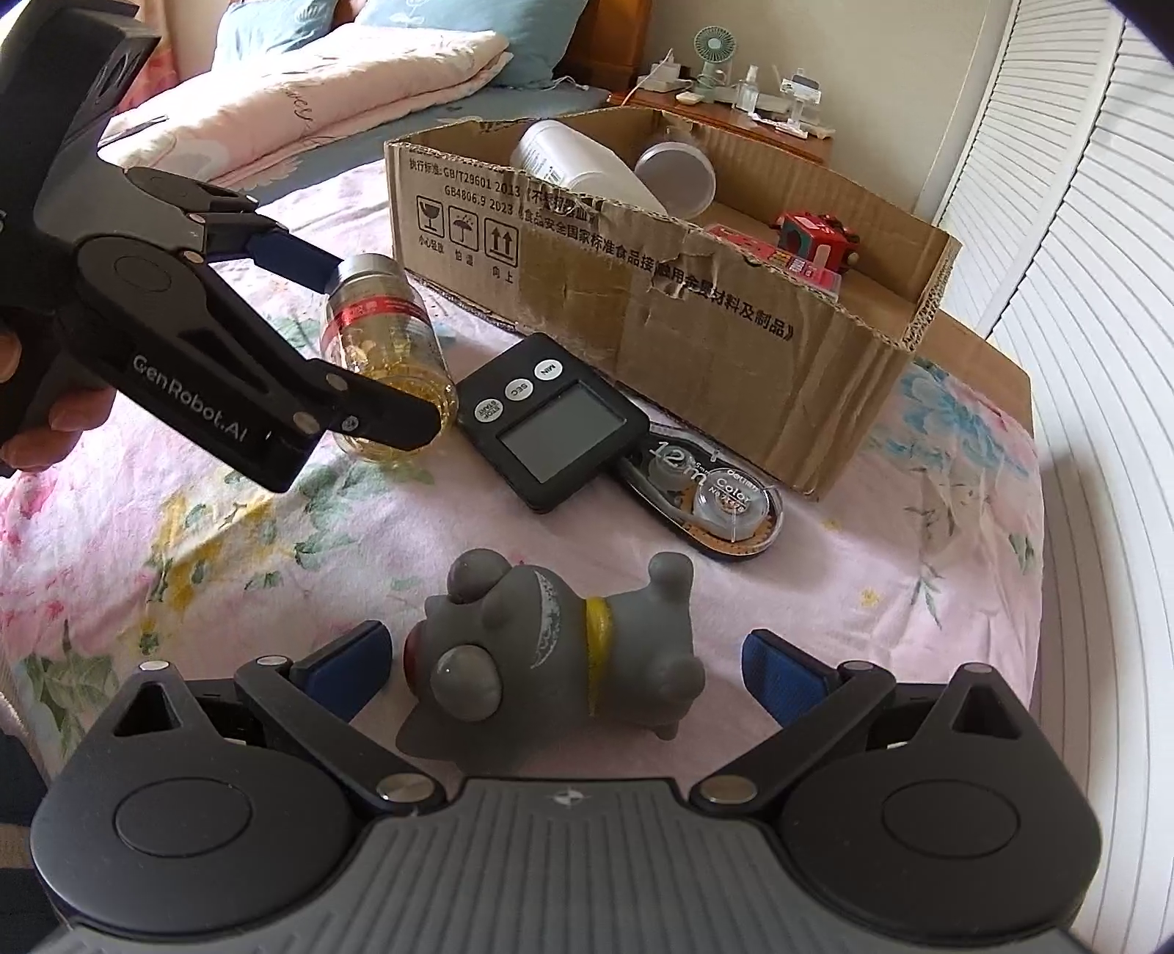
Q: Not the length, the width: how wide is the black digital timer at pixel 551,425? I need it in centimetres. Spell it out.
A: five centimetres
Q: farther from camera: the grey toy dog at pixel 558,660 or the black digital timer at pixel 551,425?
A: the black digital timer
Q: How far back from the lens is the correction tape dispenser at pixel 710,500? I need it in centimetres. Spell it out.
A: eighteen centimetres
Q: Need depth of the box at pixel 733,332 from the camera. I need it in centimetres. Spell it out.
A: seventeen centimetres
